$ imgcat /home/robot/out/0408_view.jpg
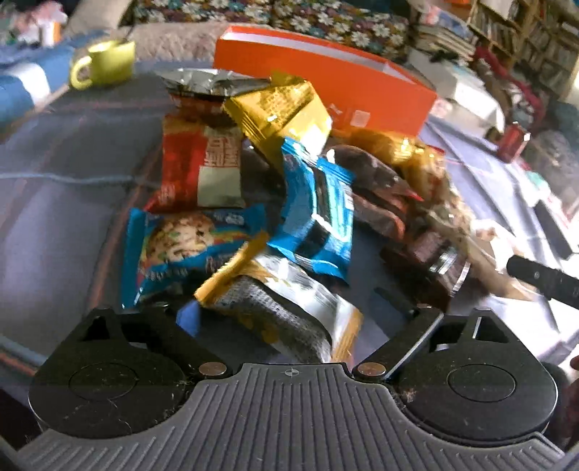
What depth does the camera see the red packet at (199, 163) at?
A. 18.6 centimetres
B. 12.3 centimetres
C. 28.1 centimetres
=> A. 18.6 centimetres
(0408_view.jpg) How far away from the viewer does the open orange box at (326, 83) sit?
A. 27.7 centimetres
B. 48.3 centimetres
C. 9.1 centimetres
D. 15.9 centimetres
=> A. 27.7 centimetres
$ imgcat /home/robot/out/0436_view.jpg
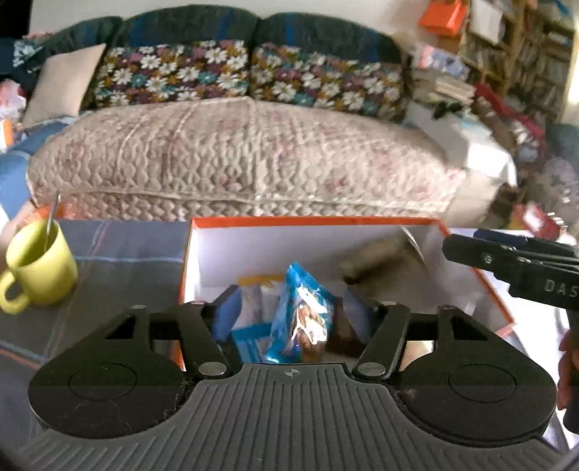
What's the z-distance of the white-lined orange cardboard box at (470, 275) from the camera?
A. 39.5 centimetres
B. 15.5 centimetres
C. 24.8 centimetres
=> C. 24.8 centimetres
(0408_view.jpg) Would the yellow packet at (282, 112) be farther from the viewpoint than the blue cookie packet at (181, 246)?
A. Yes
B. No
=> A. Yes
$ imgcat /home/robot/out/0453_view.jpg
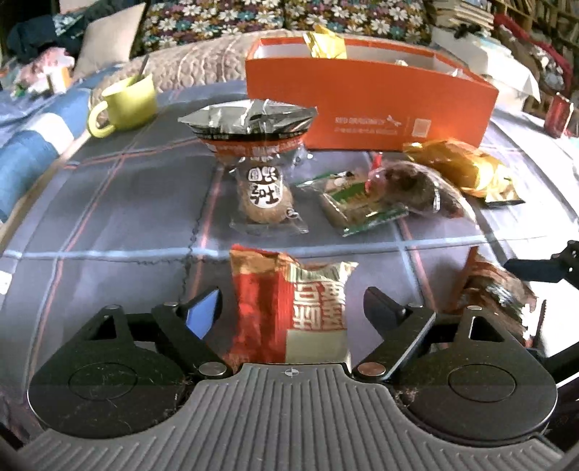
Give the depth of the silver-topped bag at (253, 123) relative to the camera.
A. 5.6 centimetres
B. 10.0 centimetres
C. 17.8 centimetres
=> C. 17.8 centimetres
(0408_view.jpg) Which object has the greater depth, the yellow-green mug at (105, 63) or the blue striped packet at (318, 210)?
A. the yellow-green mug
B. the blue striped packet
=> A. the yellow-green mug
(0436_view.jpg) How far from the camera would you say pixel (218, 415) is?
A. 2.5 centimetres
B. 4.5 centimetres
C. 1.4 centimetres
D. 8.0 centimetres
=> B. 4.5 centimetres
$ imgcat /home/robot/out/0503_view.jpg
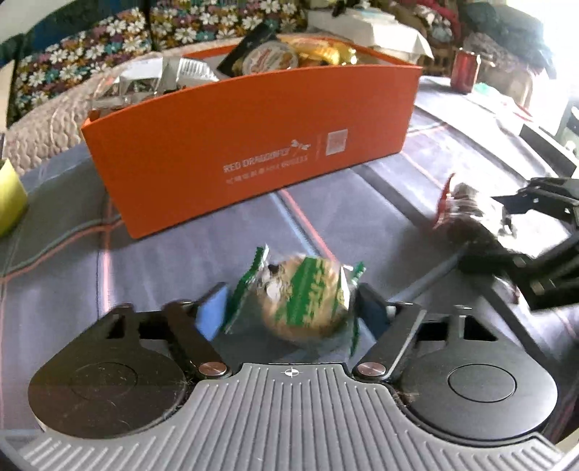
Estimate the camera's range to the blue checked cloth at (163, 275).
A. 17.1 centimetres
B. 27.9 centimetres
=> A. 17.1 centimetres
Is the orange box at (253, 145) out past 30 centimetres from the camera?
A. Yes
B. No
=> B. No
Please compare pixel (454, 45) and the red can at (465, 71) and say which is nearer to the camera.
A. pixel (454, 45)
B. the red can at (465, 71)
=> B. the red can at (465, 71)
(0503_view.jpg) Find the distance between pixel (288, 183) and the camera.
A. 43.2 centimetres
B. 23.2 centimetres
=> B. 23.2 centimetres
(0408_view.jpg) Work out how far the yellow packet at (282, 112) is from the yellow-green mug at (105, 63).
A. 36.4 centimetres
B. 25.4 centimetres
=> A. 36.4 centimetres
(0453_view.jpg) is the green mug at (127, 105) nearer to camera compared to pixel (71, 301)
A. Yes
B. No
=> B. No
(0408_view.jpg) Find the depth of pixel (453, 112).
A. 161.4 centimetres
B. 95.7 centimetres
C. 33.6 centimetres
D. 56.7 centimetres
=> B. 95.7 centimetres
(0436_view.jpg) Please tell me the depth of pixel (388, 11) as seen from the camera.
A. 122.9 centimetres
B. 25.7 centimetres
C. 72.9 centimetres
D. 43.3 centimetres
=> A. 122.9 centimetres
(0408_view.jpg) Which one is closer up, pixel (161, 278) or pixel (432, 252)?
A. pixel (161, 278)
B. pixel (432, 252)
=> A. pixel (161, 278)
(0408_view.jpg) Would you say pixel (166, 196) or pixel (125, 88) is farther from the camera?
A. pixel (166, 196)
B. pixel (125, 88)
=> B. pixel (125, 88)
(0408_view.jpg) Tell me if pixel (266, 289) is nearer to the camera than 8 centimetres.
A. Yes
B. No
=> B. No
